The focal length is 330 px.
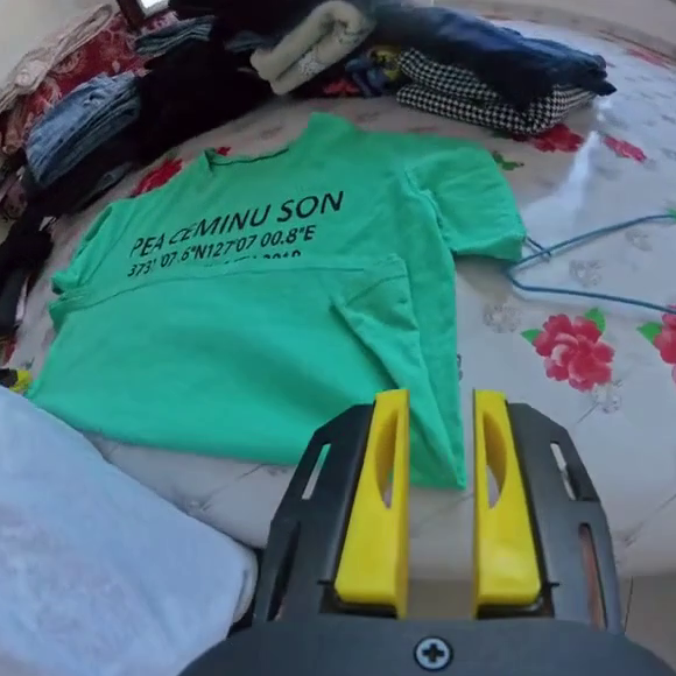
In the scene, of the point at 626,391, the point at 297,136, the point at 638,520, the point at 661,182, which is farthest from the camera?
the point at 297,136

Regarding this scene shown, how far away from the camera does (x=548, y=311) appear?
0.308 m

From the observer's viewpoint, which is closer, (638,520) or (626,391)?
(638,520)

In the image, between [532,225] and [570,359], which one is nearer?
[570,359]

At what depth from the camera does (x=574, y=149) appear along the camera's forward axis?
17.14 inches

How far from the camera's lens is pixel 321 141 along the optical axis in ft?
1.751

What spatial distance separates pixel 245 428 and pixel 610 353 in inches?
15.58

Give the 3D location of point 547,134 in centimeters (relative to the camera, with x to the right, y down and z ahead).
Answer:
(35.0, -39.7, 46.5)

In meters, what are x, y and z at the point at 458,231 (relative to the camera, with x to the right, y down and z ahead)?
(0.141, -0.135, 0.375)

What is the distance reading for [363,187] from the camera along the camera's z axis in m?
0.450

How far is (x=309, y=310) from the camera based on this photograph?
0.371 meters

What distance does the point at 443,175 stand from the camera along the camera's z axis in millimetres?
422

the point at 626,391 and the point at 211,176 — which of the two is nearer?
the point at 626,391

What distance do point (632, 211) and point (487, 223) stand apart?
0.259m

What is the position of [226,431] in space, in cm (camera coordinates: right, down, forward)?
(-12.0, 9.3, 33.0)

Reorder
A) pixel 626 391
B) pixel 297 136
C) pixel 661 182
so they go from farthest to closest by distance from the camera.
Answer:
pixel 297 136, pixel 661 182, pixel 626 391

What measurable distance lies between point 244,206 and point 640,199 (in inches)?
24.99

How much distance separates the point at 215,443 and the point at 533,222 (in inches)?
18.36

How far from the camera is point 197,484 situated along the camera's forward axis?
0.326 m

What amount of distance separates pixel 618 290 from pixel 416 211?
26.6cm

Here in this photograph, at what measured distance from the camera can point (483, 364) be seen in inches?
11.79

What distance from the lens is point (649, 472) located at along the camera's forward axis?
0.649 ft

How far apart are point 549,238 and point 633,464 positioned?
28.9 cm
